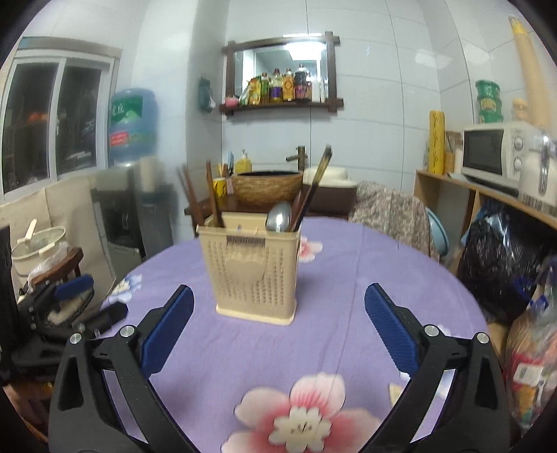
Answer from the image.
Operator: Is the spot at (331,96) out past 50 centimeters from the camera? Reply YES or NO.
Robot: YES
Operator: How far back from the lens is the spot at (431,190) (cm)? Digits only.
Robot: 111.8
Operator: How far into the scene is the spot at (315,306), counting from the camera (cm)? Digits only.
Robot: 34.7
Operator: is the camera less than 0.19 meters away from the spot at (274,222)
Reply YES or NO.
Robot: NO
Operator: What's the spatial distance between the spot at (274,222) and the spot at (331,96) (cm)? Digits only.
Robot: 111.8
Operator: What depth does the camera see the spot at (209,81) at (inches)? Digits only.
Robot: 40.5
